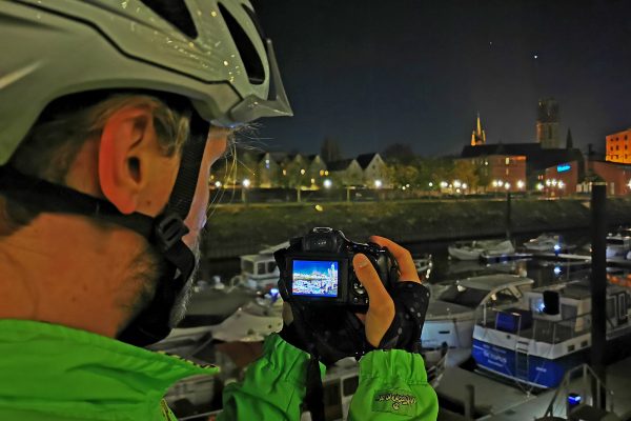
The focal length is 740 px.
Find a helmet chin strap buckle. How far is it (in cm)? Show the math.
Pixel: (168, 231)
Edge pixels: (158, 248), (178, 215)
Span in pixels = √((178 − 158)² + (248 − 215)²) = 39 px
Physical span ≈ 3.6 cm
Distance = focal length × physical span / span in pixels = 740 × 3.6 / 39 = 68.3 cm
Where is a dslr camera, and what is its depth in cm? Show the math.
Pixel: (330, 269)
Edge pixels: (279, 268), (398, 272)
Span in pixels = √((398 − 279)² + (272 − 268)²) = 119 px
Physical span ≈ 13.0 cm
Distance = focal length × physical span / span in pixels = 740 × 13.0 / 119 = 80.8 cm
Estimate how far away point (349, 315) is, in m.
0.81
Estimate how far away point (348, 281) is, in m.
0.80
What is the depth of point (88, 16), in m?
0.67
